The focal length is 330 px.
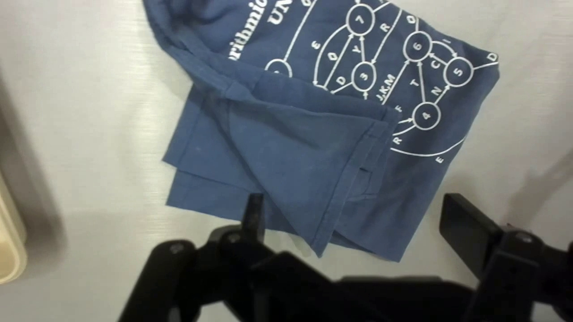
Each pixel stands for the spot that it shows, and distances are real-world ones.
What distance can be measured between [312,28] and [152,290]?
0.967 ft

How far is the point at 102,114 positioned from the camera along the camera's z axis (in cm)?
32.6

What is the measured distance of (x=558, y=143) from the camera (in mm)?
381

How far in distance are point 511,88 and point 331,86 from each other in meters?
0.201

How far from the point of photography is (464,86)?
1.103ft

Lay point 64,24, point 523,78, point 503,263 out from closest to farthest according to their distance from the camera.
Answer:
point 503,263
point 64,24
point 523,78

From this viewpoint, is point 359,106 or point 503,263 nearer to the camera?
point 503,263

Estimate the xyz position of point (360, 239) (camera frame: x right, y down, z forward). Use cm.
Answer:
(8.2, 8.6, 36.9)

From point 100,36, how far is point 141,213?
0.595ft

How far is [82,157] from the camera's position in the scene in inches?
13.15

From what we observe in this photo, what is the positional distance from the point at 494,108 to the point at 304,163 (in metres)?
0.220

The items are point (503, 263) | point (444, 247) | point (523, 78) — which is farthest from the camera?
point (444, 247)

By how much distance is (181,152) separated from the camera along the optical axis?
0.337 meters

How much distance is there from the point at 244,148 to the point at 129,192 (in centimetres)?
13.4

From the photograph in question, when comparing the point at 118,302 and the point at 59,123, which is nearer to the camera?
the point at 59,123

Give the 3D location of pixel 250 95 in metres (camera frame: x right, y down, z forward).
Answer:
(-0.033, -0.058, 0.285)

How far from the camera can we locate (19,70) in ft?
1.013

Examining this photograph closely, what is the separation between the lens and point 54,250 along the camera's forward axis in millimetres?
354

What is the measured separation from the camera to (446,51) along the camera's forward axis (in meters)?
0.334

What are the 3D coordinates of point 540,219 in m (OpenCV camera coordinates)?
(0.309, 0.070, 0.403)

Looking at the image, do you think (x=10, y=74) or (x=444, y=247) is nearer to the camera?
(x=10, y=74)

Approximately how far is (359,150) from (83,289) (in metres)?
0.341

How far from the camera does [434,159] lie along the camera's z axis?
1.176ft
